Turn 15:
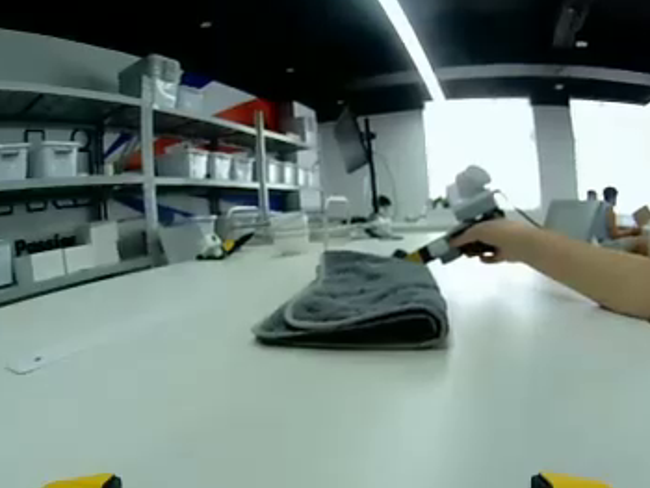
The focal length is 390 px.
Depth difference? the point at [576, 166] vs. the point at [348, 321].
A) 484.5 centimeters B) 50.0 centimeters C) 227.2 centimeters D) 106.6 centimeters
A)
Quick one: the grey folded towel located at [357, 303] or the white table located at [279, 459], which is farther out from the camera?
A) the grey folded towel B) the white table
A)
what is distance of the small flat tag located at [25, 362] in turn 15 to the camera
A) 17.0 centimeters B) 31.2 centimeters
B)
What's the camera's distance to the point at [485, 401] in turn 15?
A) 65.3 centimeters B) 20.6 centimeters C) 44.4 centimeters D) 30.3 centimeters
B)
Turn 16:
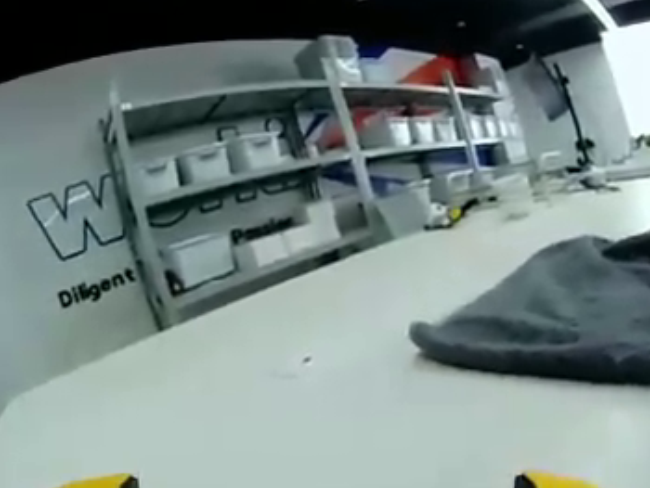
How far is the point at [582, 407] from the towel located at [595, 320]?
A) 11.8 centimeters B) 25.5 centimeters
A)
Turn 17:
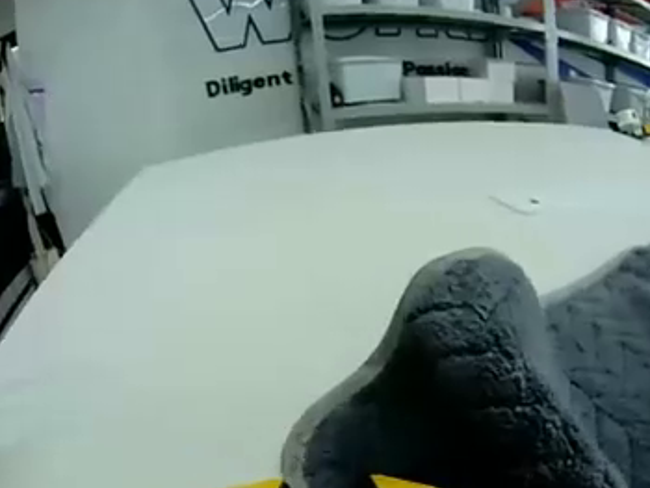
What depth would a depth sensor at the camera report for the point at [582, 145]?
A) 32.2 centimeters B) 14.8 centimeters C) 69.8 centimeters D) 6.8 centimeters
C)
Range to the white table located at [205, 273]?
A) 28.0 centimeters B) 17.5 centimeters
A)
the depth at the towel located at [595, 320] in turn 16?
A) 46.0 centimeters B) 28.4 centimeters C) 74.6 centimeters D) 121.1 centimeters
B)
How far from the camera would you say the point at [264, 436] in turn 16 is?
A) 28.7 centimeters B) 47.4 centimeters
A)
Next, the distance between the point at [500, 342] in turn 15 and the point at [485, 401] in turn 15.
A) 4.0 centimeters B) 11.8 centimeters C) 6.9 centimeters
B)
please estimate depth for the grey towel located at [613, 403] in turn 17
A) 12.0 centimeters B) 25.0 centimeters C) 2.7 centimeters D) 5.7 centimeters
A)
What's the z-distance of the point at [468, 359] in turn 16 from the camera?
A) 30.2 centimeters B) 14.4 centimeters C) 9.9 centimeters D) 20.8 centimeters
A)
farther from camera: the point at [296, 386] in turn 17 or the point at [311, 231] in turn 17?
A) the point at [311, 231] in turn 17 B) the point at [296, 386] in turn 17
A)
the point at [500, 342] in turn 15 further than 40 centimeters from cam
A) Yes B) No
B)
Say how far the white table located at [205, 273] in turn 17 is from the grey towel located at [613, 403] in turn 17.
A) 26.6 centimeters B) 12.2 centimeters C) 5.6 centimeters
A)
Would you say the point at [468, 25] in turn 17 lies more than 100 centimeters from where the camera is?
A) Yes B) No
A)
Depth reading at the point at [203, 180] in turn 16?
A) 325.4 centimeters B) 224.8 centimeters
B)
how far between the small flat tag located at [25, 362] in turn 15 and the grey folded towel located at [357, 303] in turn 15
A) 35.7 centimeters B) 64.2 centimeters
A)
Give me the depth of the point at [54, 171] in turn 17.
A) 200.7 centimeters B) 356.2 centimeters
A)
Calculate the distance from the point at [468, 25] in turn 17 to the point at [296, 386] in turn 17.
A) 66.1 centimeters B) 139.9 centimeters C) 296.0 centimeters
C)
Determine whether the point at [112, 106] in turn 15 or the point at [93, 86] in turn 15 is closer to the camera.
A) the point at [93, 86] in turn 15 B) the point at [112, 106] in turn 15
B)
